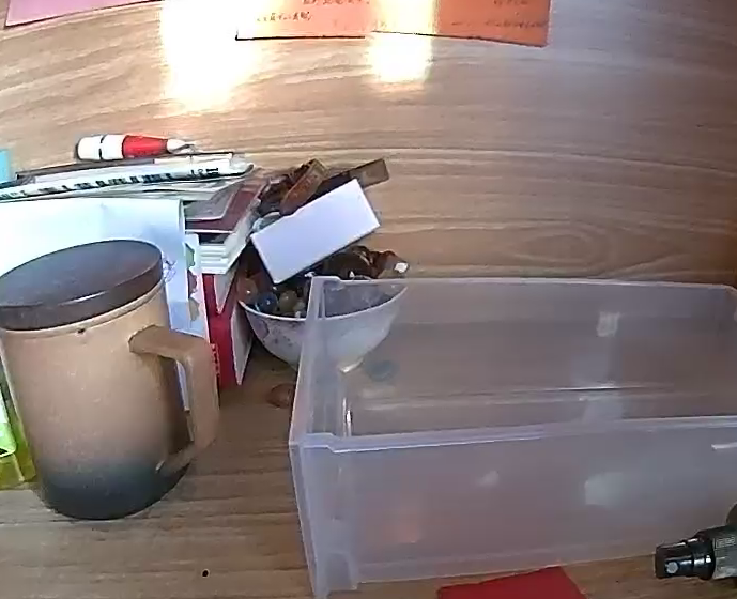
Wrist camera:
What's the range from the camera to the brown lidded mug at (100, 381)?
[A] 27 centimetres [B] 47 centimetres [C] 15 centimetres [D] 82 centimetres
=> A
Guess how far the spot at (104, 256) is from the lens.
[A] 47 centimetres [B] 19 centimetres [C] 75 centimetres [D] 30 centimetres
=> D
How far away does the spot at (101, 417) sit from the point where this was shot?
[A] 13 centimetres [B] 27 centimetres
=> B
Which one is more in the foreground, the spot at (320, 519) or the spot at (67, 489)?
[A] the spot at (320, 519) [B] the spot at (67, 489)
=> A
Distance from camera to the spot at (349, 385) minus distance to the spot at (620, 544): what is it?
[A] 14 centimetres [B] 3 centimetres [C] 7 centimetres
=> A
